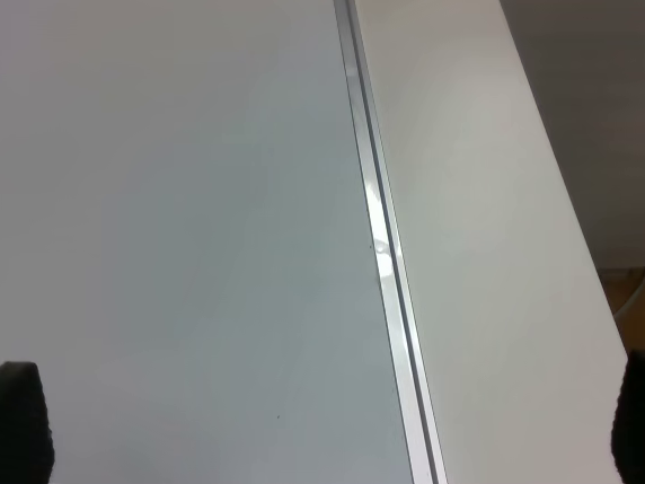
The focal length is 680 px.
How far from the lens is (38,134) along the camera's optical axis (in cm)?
51.6

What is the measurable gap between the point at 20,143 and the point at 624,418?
486mm

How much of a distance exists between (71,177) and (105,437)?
200mm

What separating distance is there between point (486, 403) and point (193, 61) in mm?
369

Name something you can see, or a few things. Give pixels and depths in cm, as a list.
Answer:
- silver frame strip (386, 261): 47.7 cm

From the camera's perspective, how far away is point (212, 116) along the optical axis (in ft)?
1.80

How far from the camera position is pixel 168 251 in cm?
46.3

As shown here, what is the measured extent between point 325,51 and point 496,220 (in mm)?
226

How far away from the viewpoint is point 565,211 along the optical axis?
0.52 meters

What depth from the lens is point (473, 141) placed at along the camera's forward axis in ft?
1.84

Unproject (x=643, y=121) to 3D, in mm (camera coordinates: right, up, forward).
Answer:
(518, 195, 1124)

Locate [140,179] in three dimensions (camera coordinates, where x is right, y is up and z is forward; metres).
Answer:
(-0.132, 0.045, 0.499)

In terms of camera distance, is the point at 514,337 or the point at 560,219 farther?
the point at 560,219

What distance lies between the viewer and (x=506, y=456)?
0.40 m

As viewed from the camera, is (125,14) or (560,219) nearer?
(560,219)

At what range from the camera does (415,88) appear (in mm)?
594

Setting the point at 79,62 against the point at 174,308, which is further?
the point at 79,62

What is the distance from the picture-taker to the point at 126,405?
0.39 metres
